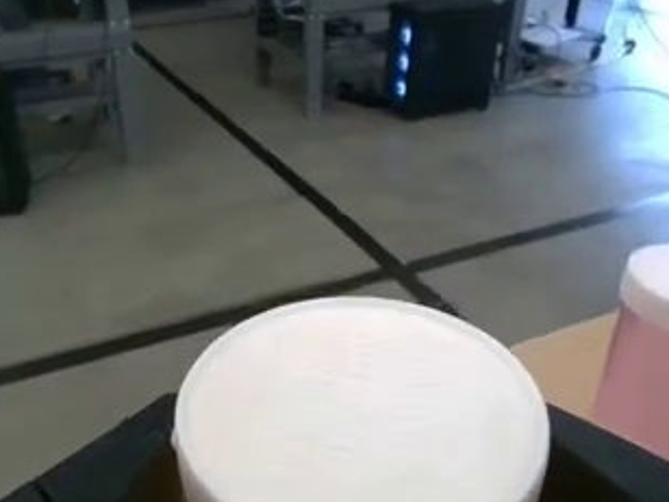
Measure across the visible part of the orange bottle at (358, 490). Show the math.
Physical size ≈ 4.0 cm
Opposite edges: (185, 490), (539, 490)
Size in the image = 539 − 185 = 354 px
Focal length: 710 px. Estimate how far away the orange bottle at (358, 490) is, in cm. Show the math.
Depth = focal length × physical size ÷ size in the image = 710 × 4.0 ÷ 354 = 8.0 cm
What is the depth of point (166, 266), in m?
2.109
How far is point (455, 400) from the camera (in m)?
0.088
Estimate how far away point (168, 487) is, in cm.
8.8
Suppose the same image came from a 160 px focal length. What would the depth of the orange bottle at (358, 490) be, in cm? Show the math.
Depth = focal length × physical size ÷ size in the image = 160 × 4.0 ÷ 354 = 1.8 cm
